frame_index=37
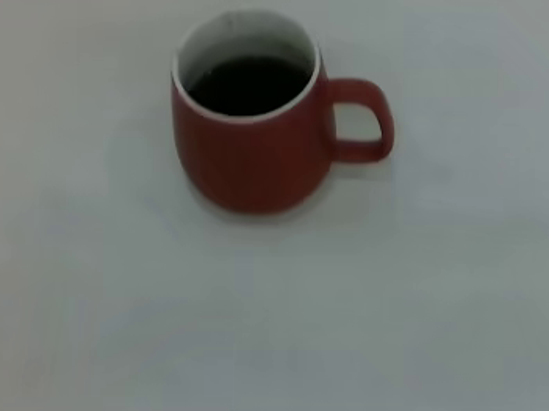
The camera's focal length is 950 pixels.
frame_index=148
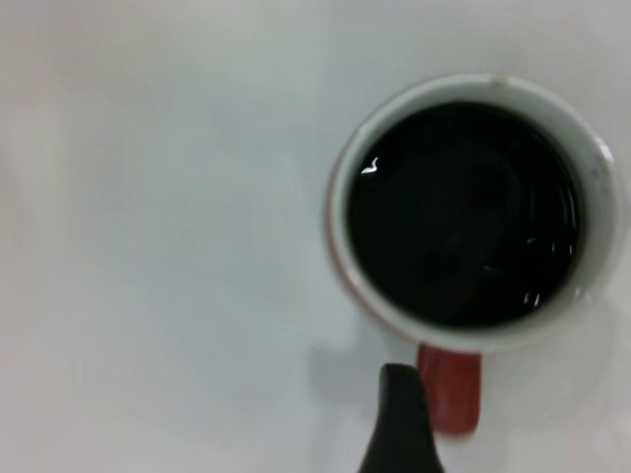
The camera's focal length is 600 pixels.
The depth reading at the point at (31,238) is 0.287 m.
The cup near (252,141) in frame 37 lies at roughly 0.507 m from the camera.
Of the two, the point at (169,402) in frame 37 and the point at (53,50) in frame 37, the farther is the point at (53,50) in frame 37.
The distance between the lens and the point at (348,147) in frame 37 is 0.571 m.
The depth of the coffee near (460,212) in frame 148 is 0.252 m.
